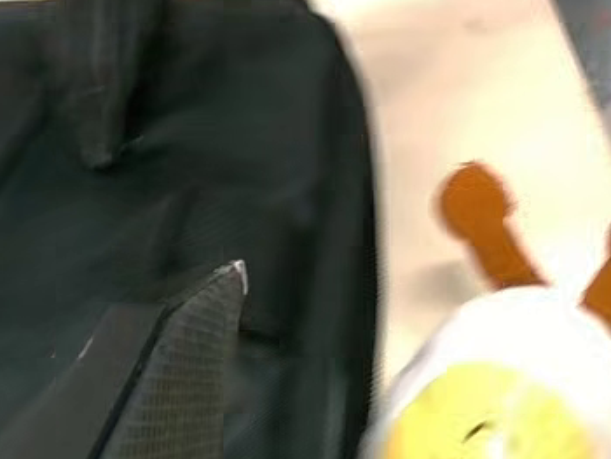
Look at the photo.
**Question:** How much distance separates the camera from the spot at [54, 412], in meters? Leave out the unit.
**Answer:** 0.067

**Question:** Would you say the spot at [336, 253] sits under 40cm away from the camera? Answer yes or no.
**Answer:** Yes.

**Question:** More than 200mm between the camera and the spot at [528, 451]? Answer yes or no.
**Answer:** No.

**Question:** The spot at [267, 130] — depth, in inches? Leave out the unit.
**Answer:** 8.4

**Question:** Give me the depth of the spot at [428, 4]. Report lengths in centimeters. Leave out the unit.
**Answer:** 27.4

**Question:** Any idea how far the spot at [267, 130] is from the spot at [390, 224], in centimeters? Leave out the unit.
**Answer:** 4.7

